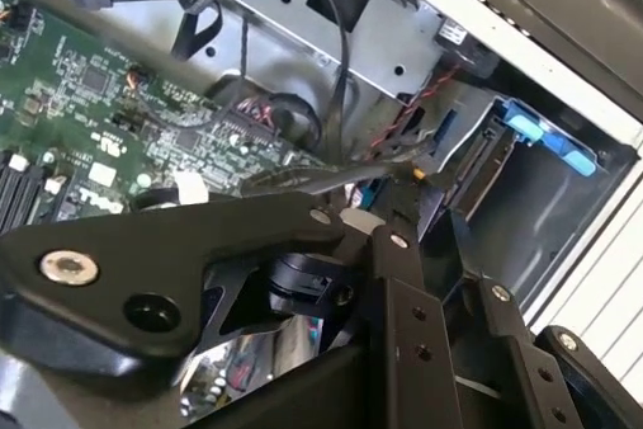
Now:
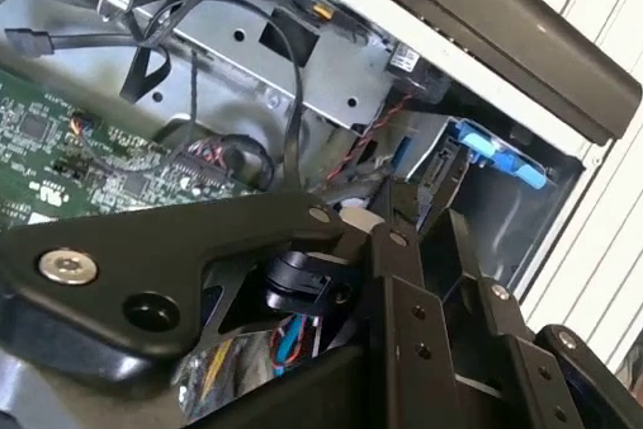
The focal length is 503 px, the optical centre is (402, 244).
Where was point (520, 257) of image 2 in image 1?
[561, 243]
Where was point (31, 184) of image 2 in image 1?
[92, 135]
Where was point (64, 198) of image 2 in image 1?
[122, 149]
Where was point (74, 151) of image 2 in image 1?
[131, 104]
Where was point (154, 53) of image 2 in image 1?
[205, 10]
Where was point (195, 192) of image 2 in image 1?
[243, 150]
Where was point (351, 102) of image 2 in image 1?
[398, 69]
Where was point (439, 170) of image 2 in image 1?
[482, 151]
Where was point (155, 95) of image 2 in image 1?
[208, 50]
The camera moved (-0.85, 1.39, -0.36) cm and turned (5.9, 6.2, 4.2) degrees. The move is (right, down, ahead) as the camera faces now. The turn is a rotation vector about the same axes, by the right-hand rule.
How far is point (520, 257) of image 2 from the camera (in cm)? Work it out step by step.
In image 1: (561, 243)
Lens distortion: small
Corrected for the turn = (561, 243) rotated by (-5.9, -6.2, -4.2) degrees = (505, 285)
Parallax in y = 285 − 257 = 28 px
Pixels from centre = 285 − 244 = 41 px
Depth = (focal length × move down − pixels from centre × move ahead) / parallax = (503 × 1.39 − 41 × (-0.36)) / 28 = (699.17 − (-14.76)) / 28 = 713.93 / 28 = 25.5 cm
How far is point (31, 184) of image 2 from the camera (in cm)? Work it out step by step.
In image 1: (92, 135)
Lens distortion: small
Corrected for the turn = (92, 135) rotated by (-5.9, -6.2, -4.2) degrees = (11, 208)
Parallax in y = 208 − 184 = 24 px
Pixels from centre = 208 − 244 = -36 px
Depth = (focal length × move down − pixels from centre × move ahead) / parallax = (503 × 1.39 − (-36) × (-0.36)) / 24 = (699.17 − 12.96) / 24 = 686.21 / 24 = 28.6 cm
